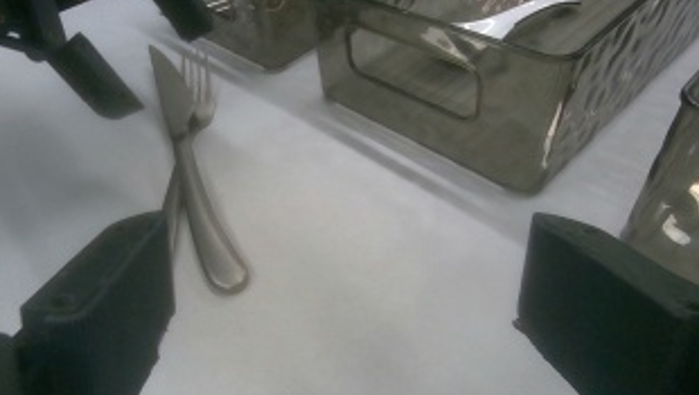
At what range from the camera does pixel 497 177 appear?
0.251 meters

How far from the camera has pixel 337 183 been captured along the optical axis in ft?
0.869

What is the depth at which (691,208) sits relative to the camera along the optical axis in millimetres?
187

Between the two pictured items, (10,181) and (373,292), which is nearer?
(373,292)

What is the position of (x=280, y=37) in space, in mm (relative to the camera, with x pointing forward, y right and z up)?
(336, -48, 110)

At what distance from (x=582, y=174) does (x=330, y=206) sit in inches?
5.00

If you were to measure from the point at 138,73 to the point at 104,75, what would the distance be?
0.548 ft

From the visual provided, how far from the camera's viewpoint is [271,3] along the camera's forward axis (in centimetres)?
31.7

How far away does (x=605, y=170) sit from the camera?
0.258 meters

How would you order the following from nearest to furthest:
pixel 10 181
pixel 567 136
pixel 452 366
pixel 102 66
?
pixel 452 366 → pixel 102 66 → pixel 567 136 → pixel 10 181

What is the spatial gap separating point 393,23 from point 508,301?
0.450ft

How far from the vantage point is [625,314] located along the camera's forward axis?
75mm

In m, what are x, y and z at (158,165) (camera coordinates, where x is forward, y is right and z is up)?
(0.287, -0.116, 0.019)

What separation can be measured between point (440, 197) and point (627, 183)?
89mm

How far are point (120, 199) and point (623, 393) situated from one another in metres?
0.259

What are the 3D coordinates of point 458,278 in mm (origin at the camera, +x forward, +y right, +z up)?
(218, 47, -35)

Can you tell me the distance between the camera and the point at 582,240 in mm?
87

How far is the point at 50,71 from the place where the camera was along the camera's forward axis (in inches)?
14.90

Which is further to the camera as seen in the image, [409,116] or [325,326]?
[409,116]

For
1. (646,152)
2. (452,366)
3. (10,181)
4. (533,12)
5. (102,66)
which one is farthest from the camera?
(533,12)

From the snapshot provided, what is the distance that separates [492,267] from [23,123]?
32.7 centimetres

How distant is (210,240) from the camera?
24.0 centimetres

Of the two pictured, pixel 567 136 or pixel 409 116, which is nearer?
pixel 567 136
